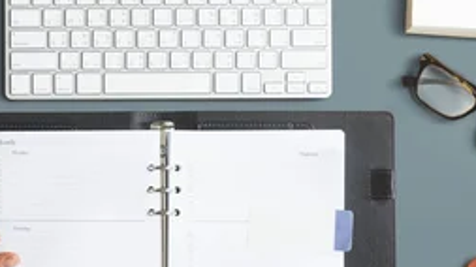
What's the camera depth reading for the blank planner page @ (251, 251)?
116.7 cm
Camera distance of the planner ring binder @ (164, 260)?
116.7 cm
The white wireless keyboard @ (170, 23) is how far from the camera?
117.7 cm
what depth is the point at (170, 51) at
117.6 cm
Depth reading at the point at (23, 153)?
117.7 cm
